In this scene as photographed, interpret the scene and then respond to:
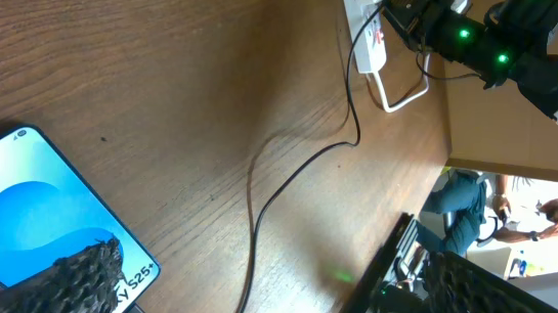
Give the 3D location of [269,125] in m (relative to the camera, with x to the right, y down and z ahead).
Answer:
(-0.011, -0.036, 0.380)

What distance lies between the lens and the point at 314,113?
44.1 cm

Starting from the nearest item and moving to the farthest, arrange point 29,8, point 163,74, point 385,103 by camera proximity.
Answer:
point 29,8 → point 163,74 → point 385,103

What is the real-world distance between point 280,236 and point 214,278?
3.95 inches

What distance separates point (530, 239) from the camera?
2.294 m

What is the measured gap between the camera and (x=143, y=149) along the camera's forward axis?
10.79 inches

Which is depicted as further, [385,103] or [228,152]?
[385,103]

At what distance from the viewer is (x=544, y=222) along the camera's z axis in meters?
2.198

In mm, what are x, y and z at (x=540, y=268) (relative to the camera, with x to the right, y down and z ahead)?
(2166, 930, 2750)

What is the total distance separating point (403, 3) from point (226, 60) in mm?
270

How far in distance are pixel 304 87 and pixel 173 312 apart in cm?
28.9

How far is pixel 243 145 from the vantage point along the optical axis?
35.4cm

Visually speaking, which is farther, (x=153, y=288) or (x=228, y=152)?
(x=228, y=152)

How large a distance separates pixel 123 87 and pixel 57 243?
0.121 m

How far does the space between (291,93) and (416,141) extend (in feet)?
1.410

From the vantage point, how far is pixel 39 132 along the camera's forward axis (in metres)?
0.211

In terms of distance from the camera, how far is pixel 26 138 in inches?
8.12

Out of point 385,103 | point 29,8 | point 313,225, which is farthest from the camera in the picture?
point 385,103

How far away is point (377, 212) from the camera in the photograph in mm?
610

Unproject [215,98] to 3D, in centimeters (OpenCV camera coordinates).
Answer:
(-6.2, -5.6, 32.2)

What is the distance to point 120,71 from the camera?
0.254 m

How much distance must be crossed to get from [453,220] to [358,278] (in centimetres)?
186.6

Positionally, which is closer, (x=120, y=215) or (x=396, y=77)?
(x=120, y=215)
